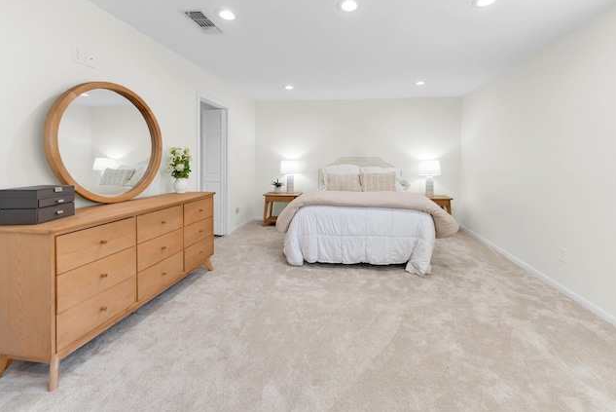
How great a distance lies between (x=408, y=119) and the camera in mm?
5586

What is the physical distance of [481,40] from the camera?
295cm

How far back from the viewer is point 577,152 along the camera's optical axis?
2.58 meters

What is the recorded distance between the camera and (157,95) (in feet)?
10.1

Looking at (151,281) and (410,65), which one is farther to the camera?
(410,65)

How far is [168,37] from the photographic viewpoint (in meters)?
2.99

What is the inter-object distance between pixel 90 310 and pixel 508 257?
3.99 metres

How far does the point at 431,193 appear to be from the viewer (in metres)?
5.34

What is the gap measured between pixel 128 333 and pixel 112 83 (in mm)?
1814

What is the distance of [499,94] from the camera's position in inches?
157

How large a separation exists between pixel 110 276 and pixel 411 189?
191 inches

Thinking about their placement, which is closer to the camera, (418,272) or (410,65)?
(418,272)

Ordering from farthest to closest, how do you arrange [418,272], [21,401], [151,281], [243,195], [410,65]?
1. [243,195]
2. [410,65]
3. [418,272]
4. [151,281]
5. [21,401]

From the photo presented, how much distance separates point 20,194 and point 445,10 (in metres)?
2.93

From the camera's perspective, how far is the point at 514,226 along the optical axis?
3.59m

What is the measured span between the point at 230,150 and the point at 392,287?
3.15 metres

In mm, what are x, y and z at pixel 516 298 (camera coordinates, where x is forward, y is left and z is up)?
(2569, -1678, -745)

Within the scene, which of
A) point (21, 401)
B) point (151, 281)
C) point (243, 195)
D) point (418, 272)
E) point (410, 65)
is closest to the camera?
point (21, 401)

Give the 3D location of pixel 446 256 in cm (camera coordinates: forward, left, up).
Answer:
(378, -163, -60)

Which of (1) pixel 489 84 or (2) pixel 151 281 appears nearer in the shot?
(2) pixel 151 281

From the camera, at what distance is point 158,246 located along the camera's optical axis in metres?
2.33

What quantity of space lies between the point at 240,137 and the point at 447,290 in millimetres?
3902

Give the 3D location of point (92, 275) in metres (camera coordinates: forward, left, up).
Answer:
(1.75, 1.17, -0.38)
